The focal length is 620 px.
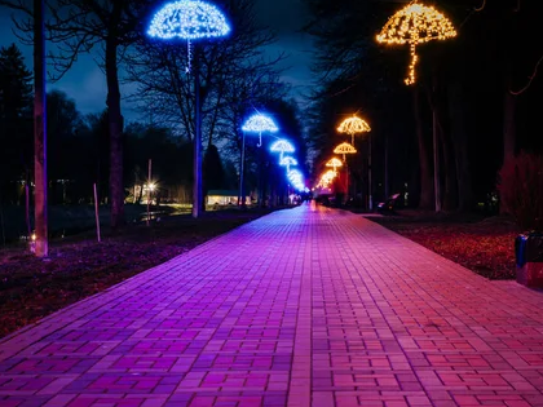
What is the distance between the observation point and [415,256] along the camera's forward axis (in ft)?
44.4

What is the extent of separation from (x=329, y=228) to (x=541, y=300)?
16384 mm

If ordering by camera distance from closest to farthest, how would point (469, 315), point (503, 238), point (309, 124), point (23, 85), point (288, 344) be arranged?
point (288, 344) → point (469, 315) → point (503, 238) → point (309, 124) → point (23, 85)

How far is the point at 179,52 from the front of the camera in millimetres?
31557

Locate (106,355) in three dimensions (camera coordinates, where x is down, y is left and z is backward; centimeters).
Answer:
(138, 149, -573)

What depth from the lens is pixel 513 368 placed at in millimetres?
5094

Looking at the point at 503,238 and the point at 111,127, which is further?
the point at 111,127

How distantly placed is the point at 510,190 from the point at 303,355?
45.9 ft

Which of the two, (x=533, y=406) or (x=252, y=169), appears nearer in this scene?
(x=533, y=406)

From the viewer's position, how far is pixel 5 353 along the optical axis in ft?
19.1

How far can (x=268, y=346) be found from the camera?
594cm

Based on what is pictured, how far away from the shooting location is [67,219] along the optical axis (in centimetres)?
5468

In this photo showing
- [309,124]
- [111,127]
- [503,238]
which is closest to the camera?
[503,238]

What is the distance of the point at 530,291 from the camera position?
8840 mm

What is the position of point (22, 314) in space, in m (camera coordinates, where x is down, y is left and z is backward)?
(1.35, 3.02, -7.75)

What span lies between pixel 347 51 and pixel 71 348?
26054mm

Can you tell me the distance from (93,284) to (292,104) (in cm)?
6091

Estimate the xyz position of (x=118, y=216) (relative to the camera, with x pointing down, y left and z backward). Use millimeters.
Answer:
(462, 5500, -22730)

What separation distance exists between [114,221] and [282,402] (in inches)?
751

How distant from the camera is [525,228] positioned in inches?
685

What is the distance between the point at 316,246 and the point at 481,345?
10.6m

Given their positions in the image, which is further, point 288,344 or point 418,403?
point 288,344

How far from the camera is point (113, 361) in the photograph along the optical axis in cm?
555
